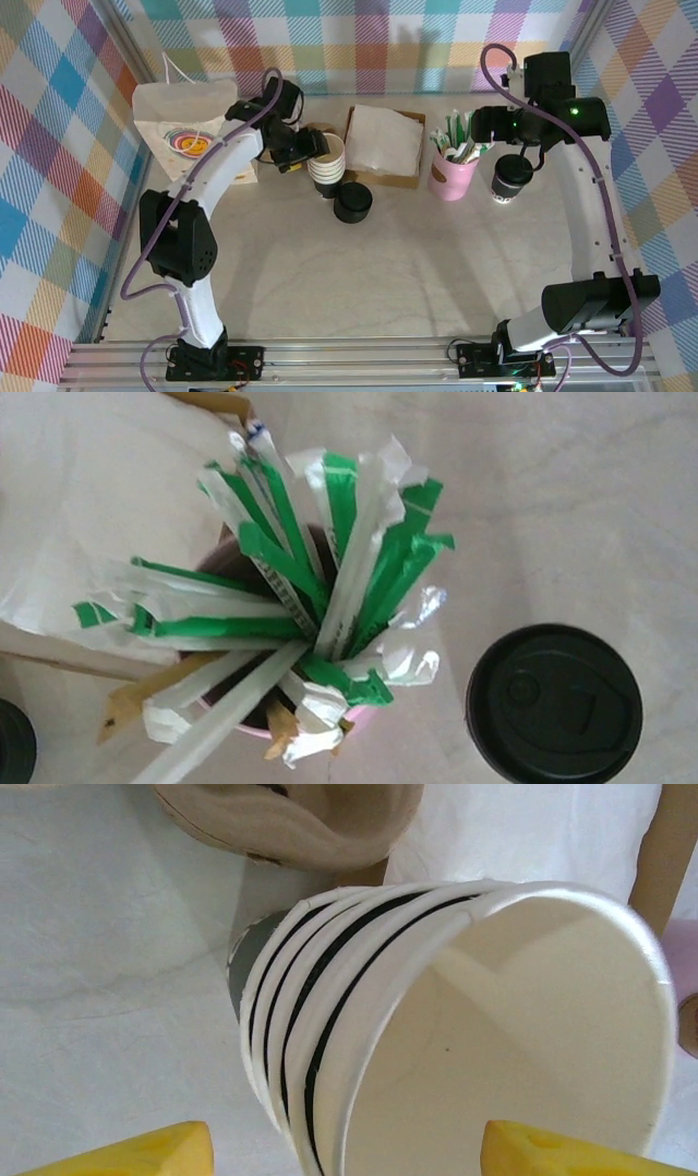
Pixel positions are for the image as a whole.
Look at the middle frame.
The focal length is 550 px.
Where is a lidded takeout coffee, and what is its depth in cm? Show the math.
Location: (555, 706)
Opposite edges: (467, 697), (643, 718)
Apparent size = √((643 − 467)² + (718 − 697)²) = 177 px
Actual size ≈ 8.7 cm
Distance from the camera = focal length × actual size / apparent size = 550 × 8.7 / 177 = 27.0 cm
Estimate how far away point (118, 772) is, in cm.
40.0
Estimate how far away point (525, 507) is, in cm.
42.6
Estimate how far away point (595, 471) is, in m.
0.430
